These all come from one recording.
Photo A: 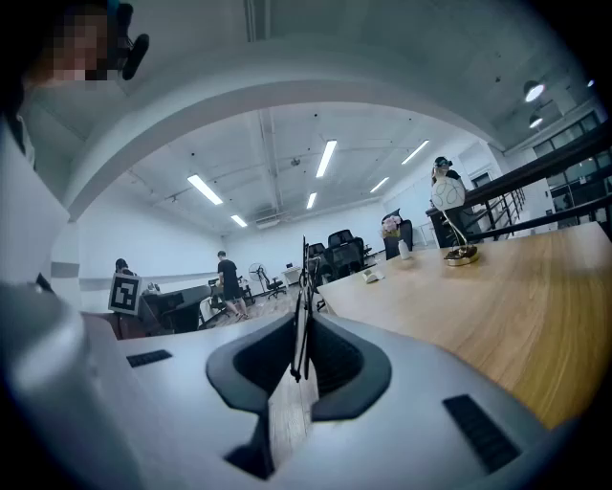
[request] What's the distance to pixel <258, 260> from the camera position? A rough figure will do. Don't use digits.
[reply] Five hundred eighty-four centimetres.
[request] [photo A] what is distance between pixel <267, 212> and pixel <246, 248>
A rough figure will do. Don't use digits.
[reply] One hundred seventy-five centimetres.
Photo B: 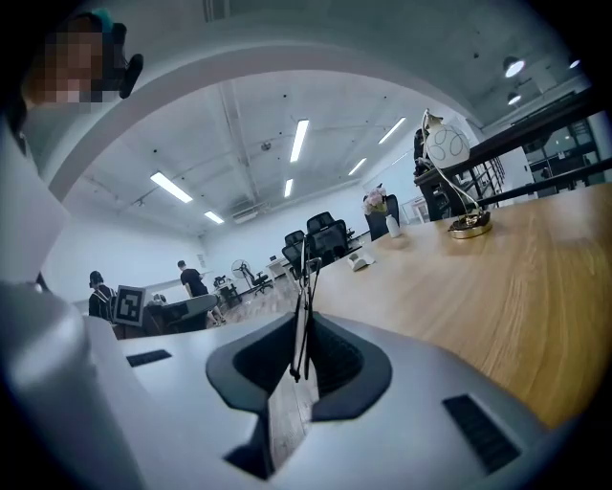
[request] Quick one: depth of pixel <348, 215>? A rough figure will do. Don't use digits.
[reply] Five hundred eighty-one centimetres.
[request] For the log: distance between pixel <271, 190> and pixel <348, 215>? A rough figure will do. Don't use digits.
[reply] Three hundred thirty-six centimetres.
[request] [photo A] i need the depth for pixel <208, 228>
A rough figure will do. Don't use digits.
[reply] Five hundred twenty-six centimetres.
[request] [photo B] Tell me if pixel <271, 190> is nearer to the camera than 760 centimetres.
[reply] Yes.
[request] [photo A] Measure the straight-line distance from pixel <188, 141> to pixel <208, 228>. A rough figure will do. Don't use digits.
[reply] Three hundred ninety-five centimetres.
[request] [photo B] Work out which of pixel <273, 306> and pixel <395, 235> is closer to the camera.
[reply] Pixel <395, 235>.
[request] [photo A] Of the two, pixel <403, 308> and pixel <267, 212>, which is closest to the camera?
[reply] Pixel <403, 308>.
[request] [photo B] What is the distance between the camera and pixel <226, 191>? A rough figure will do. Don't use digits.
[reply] Four hundred twenty-six centimetres.
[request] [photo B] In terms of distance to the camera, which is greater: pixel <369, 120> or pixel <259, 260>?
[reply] Pixel <259, 260>.
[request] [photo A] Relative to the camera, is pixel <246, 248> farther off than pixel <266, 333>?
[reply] Yes.
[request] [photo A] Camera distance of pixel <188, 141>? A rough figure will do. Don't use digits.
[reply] One hundred ninety-eight centimetres.
